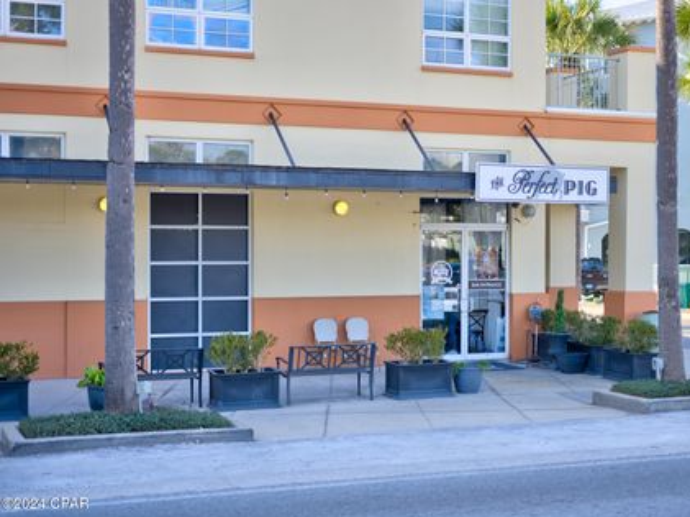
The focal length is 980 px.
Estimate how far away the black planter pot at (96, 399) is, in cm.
1195.7
